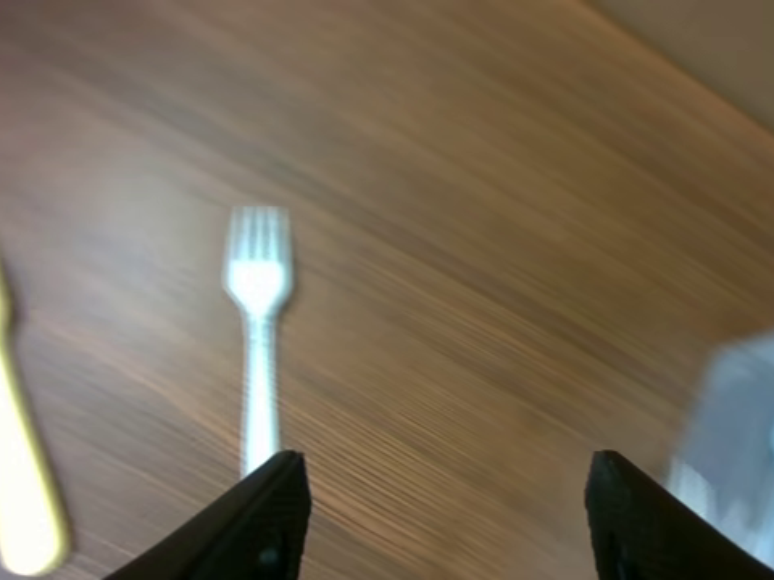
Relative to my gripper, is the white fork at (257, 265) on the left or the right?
left
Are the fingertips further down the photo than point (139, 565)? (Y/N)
N
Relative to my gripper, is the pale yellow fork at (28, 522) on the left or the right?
left
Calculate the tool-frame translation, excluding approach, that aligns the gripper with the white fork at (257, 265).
10.0 centimeters left, then 3.4 centimeters down
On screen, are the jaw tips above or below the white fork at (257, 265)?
below
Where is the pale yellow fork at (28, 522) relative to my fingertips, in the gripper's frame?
17.9 centimeters left, then 11.2 centimeters down, then 8.2 centimeters forward
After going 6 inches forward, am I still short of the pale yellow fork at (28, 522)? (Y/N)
N
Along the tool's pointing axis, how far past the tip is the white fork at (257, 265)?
about 17.5 centimeters
